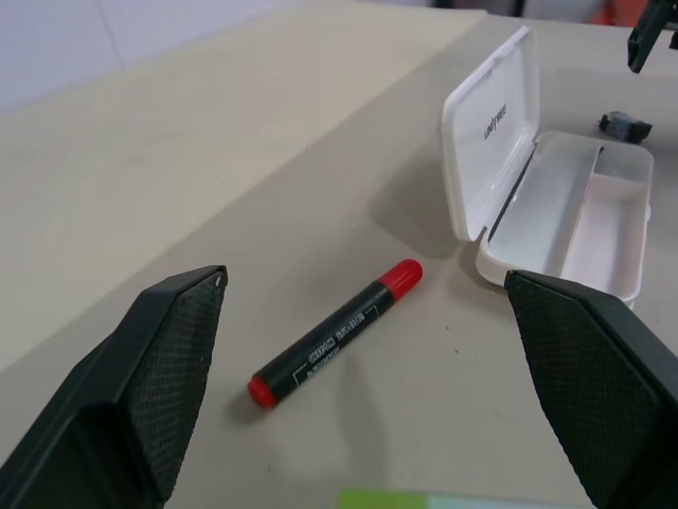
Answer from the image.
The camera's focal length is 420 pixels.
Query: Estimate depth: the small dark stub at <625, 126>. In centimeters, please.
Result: approximately 35.3 centimeters
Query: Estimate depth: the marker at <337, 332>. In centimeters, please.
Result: approximately 20.7 centimeters
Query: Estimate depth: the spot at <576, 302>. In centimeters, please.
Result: approximately 7.5 centimeters
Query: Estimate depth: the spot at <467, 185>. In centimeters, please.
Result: approximately 23.8 centimeters
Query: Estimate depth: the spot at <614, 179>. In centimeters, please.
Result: approximately 28.7 centimeters
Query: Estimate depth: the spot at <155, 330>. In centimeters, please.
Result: approximately 6.6 centimeters
